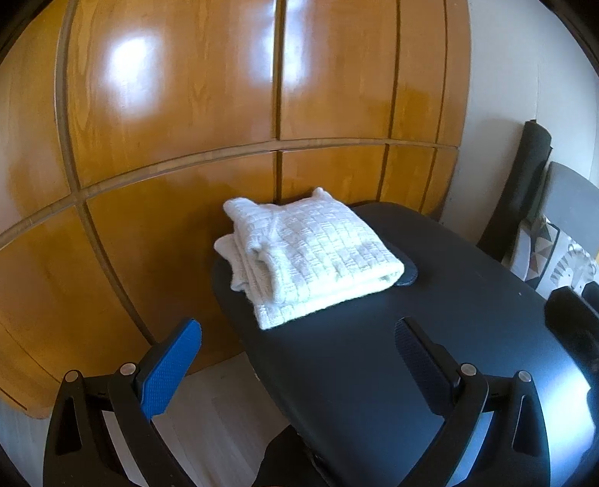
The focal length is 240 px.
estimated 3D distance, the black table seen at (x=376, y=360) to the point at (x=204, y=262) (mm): 392
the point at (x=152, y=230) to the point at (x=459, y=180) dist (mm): 1366
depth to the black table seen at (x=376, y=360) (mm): 248
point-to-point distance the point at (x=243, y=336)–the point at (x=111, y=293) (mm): 325
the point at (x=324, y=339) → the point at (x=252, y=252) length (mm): 156
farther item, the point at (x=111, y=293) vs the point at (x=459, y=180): point at (x=459, y=180)
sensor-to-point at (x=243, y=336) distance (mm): 298
